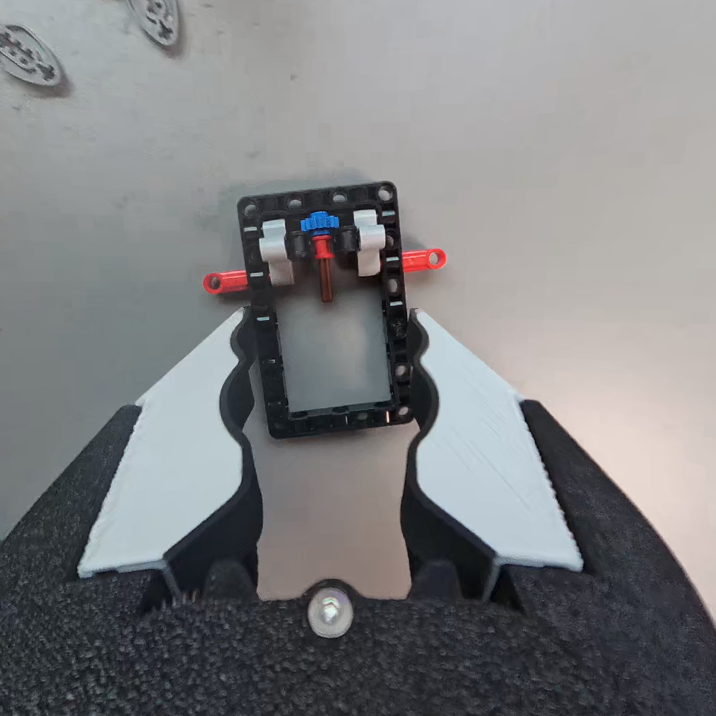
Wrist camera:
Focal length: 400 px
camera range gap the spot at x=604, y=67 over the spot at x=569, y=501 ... 8 cm
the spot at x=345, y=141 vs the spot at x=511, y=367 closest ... The spot at x=345, y=141
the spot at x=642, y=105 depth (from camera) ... 16 cm
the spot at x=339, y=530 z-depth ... 17 cm
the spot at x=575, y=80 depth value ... 15 cm
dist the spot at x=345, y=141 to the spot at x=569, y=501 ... 13 cm
